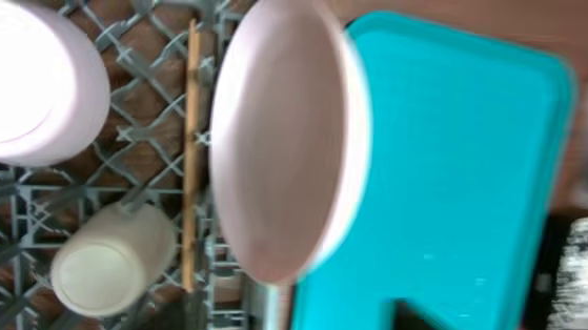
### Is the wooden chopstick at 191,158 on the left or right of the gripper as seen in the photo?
Left.

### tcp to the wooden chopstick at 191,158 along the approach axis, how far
21.6 cm.

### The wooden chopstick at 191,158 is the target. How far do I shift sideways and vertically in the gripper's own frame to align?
Left by 8.8 cm / down by 3.7 cm.

